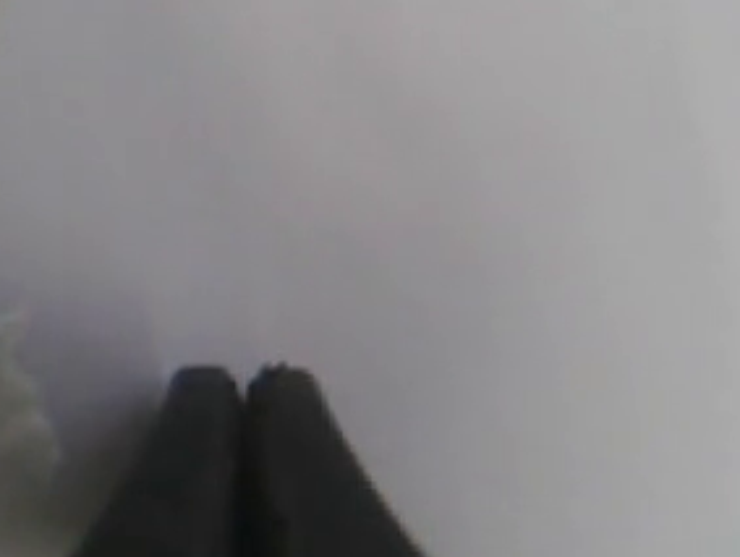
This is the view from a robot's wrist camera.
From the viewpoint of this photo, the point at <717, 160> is 17 cm away.
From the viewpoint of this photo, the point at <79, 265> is 11 cm away.
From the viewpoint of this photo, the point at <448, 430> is 15 cm away.
